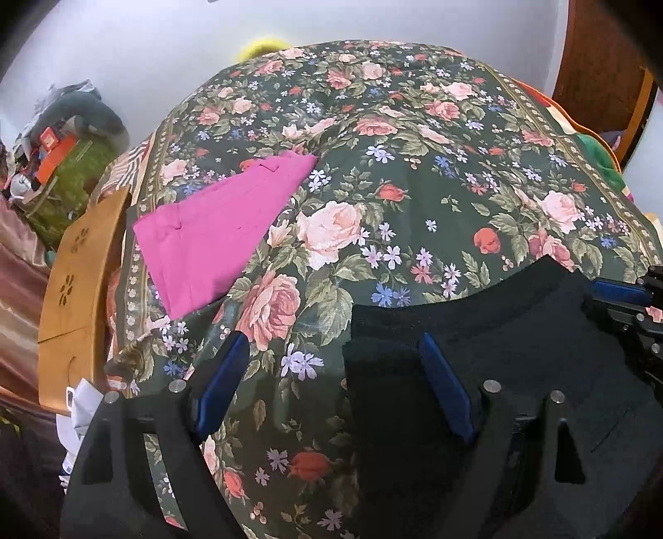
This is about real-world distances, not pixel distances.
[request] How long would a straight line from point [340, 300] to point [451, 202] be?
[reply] 0.125 metres
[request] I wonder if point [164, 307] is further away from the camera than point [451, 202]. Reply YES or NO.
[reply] YES
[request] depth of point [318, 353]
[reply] 0.141 metres
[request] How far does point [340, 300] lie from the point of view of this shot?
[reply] 0.160 metres
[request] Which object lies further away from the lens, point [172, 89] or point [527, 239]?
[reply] Point [172, 89]
